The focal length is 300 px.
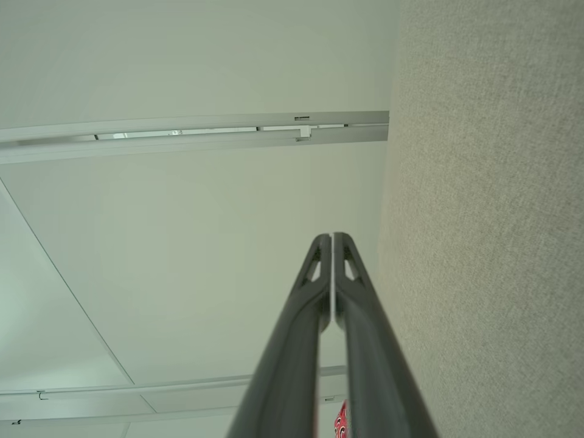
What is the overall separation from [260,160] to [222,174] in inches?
3.64

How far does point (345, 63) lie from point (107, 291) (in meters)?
0.852

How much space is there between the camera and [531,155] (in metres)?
0.153

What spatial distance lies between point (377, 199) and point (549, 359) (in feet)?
1.945

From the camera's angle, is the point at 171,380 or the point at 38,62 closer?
the point at 38,62

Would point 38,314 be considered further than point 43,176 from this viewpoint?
Yes

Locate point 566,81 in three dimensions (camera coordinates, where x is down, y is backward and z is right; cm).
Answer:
(-6.7, -13.0, 13.3)

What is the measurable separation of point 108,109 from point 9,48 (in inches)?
7.55

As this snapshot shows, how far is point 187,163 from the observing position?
0.680 meters

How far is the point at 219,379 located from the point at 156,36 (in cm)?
105.4

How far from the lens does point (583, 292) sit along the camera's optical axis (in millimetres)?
128

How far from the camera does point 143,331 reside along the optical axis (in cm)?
95.9

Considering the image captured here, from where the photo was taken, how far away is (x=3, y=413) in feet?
3.950

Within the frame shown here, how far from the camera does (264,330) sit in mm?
979

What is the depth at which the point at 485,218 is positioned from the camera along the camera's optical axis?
19.6 cm

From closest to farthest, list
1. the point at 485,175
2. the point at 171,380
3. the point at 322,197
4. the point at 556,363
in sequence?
the point at 556,363 → the point at 485,175 → the point at 322,197 → the point at 171,380

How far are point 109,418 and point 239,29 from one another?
4.792 feet

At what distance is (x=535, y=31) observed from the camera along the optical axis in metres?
0.146

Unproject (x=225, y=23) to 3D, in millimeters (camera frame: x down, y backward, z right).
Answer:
(-354, -546, -120)

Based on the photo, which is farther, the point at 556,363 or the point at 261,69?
the point at 261,69

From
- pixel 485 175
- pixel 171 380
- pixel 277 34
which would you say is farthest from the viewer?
pixel 171 380

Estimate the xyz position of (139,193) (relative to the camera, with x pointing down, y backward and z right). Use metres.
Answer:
(-0.057, -0.719, -0.349)

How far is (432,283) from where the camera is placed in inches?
11.19
